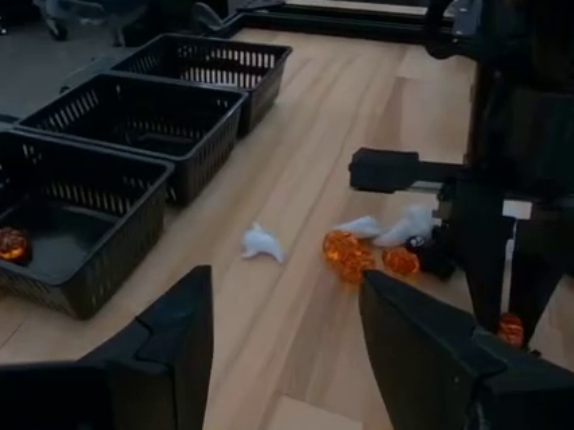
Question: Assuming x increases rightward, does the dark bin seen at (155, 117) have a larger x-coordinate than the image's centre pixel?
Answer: no

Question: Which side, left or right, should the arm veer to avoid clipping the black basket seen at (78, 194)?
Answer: right

